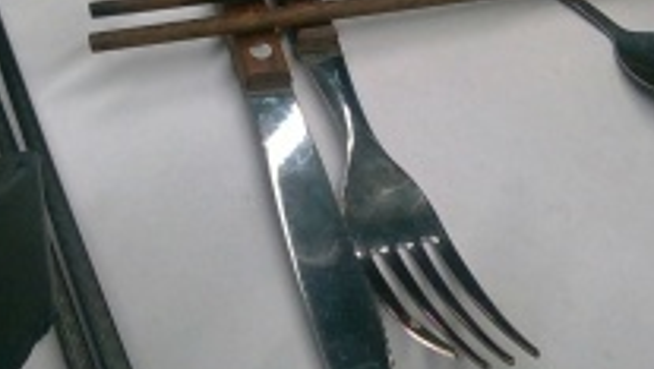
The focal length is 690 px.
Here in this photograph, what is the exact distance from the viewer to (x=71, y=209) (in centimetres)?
16.2

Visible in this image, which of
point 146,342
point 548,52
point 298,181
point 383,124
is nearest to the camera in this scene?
point 146,342

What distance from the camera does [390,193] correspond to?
0.562ft

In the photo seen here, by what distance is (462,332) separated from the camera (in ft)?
0.504

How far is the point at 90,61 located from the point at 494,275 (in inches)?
4.85

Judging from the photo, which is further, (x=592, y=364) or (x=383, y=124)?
(x=383, y=124)

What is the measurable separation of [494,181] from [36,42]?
0.134m

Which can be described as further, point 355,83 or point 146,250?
point 355,83

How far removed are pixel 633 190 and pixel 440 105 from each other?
0.056 meters

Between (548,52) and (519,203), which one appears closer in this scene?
(519,203)

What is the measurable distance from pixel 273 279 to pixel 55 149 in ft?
0.215

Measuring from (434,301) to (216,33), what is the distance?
0.094m

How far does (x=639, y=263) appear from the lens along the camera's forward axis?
0.172 metres

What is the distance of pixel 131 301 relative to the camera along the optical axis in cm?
15.1

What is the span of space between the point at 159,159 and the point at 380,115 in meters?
0.061

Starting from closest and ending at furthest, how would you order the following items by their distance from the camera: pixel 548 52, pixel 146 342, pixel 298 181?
pixel 146 342, pixel 298 181, pixel 548 52

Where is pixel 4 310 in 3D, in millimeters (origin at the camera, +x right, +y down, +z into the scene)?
(-35, 14, 76)

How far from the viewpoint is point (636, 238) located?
17.6 cm

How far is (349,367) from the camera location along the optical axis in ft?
0.471

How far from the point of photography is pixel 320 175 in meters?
0.170

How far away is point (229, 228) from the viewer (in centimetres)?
16.5

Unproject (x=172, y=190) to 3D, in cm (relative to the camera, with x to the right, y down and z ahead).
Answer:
(-3.8, 0.1, 16.9)

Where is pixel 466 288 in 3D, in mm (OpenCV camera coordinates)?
(31, 23, 158)
